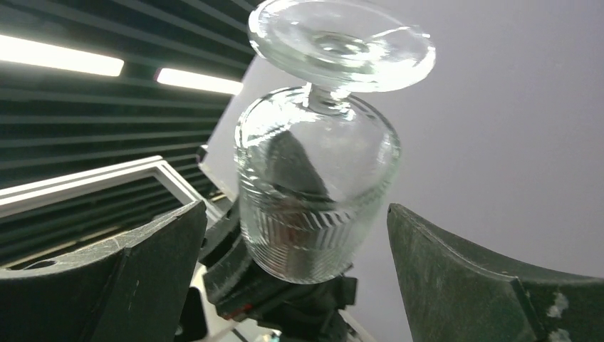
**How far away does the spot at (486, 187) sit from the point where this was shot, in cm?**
Approx. 48.4 cm.

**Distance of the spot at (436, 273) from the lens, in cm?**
Approx. 9.2 cm.

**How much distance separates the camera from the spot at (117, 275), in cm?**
Approx. 8.1 cm.

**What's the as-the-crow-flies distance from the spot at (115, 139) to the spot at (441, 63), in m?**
Approx. 3.246 m.

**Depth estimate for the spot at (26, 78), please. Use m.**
Approx. 2.131 m.

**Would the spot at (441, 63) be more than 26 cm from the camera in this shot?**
Yes.

